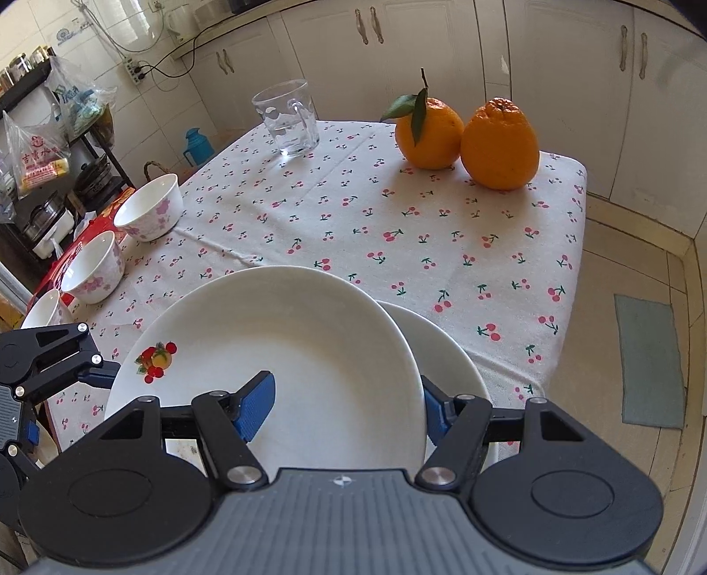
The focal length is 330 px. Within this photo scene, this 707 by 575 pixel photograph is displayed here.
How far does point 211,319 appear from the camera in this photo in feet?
0.564

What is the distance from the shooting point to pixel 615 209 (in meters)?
0.786

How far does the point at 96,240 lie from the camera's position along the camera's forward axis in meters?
0.375

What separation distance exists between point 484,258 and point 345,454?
195mm

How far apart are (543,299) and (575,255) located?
2.71 inches

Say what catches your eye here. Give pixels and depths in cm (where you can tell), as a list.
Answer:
- red package (68, 255): 58.1 cm
- held plate (274, 354): 16.6 cm
- cherry-print tablecloth (398, 247): 27.9 cm
- glass mug (287, 117)

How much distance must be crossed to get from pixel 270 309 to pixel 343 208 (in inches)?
7.61

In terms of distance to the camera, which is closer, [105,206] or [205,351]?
[205,351]

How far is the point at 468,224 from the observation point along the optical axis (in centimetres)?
27.3

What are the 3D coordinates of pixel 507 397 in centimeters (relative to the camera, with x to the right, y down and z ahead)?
(10.2, 5.8, 18.0)

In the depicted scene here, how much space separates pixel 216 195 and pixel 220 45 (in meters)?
1.382

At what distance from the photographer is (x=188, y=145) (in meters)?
1.491

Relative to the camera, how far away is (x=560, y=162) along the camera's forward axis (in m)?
0.297

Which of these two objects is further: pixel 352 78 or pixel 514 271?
pixel 352 78

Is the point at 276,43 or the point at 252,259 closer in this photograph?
the point at 252,259

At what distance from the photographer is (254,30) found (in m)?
1.009

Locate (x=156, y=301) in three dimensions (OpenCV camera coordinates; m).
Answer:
(-0.205, -0.002, 0.324)

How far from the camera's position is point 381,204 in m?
0.320
